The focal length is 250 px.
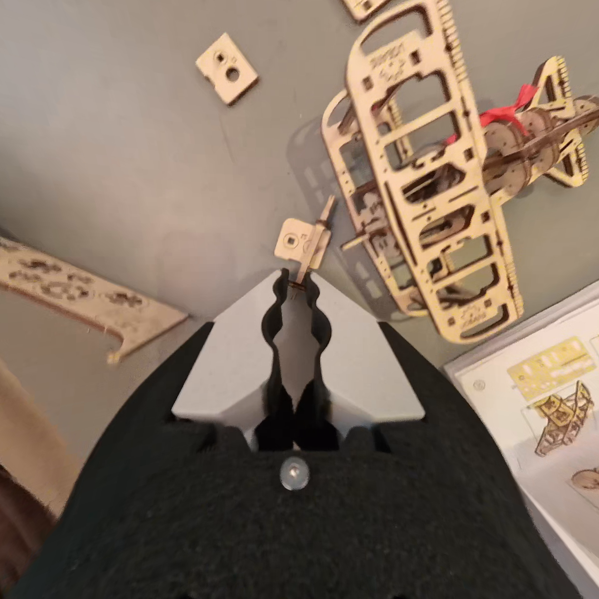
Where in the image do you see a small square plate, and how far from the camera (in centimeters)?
[301,246], 15.6 centimeters

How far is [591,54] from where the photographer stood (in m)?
0.137

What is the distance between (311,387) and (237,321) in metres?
0.094

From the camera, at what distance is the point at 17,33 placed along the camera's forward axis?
0.493ft

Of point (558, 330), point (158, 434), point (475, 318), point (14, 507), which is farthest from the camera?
point (14, 507)

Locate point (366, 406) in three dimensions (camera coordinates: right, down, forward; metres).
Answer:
(0.018, 0.028, 0.066)

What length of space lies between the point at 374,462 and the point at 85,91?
0.239 meters

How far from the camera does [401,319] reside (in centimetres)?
16.1

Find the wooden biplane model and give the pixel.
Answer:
[421,194]

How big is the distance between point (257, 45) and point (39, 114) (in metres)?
0.141

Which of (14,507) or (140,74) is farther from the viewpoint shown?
(14,507)

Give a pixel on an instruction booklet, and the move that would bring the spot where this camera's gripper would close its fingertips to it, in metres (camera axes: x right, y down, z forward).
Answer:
(534, 405), offset (0.139, 0.077, -0.005)

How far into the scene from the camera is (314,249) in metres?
0.151

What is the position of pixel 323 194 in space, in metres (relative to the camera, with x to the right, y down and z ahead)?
(0.014, -0.064, 0.154)

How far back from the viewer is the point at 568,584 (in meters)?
0.040

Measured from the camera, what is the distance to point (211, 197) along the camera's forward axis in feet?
0.517

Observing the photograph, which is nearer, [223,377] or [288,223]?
[223,377]

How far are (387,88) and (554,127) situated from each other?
0.080 metres

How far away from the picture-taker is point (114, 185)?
6.28 inches

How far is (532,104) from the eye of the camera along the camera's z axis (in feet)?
0.370
